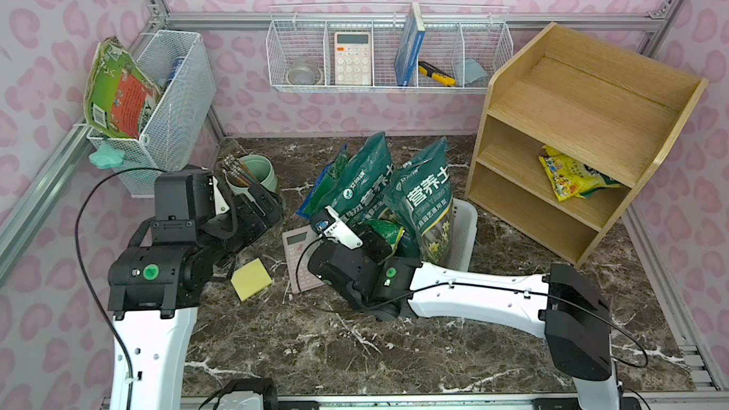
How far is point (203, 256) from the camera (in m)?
0.444
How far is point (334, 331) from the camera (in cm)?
86.3
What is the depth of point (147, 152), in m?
0.717
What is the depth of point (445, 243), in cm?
84.2
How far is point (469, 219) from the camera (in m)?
0.930
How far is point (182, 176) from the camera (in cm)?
47.6
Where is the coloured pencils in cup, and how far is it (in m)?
(240, 173), 0.933 m
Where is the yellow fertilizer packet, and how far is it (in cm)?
(569, 178), 86.4 cm
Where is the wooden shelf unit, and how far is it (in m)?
(573, 127), 0.795 m
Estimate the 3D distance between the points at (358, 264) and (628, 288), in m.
0.685
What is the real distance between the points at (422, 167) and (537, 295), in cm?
35.7
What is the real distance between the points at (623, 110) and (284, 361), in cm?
87.0
